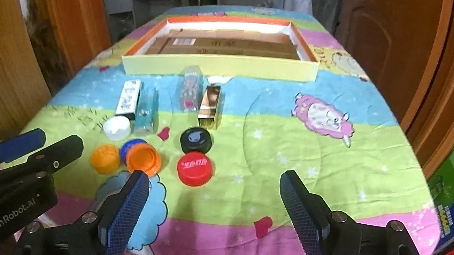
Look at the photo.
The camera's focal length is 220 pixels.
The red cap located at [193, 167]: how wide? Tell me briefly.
0.029 meters or so.
